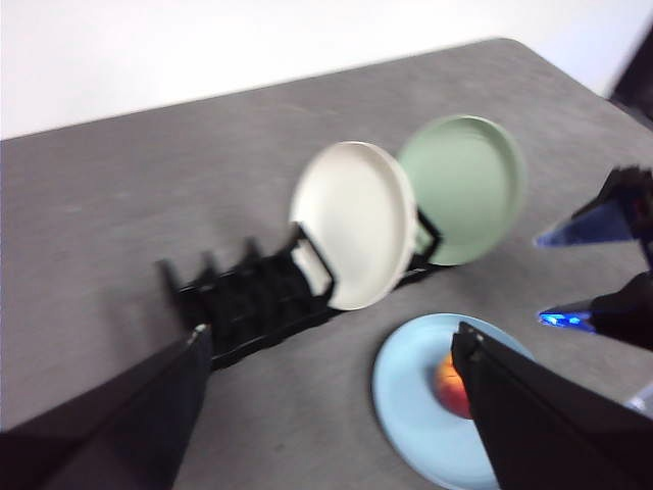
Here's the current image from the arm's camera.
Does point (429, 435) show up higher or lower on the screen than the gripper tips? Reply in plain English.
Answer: Point (429, 435) is lower in the picture.
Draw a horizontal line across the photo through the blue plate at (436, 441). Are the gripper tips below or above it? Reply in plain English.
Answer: In the photo, the gripper tips are above the blue plate at (436, 441).
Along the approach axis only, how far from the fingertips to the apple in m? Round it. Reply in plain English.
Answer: 0.29 m more.
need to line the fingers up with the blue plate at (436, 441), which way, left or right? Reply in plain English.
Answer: That's right.
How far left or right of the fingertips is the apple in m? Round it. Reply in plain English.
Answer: From here, 0.12 m to the right.
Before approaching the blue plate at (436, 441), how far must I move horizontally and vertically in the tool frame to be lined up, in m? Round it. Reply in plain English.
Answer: The gripper should go 0.11 m to the right and 0.29 m down.
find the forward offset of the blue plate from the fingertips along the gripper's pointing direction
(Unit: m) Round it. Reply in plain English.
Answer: 0.27 m along the approach axis.
